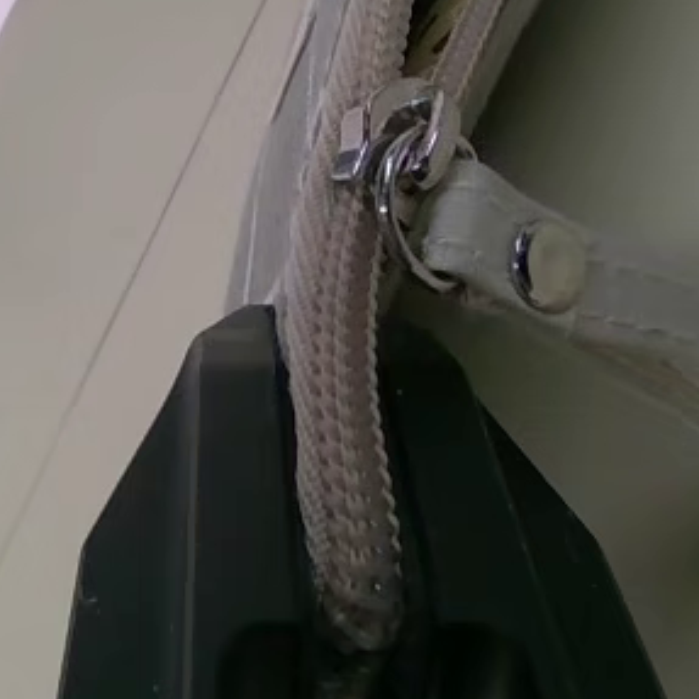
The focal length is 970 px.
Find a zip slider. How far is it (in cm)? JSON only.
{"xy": [400, 140], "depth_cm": 7.4}
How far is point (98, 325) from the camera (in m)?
0.29
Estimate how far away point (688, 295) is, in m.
0.07
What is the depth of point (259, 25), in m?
0.29
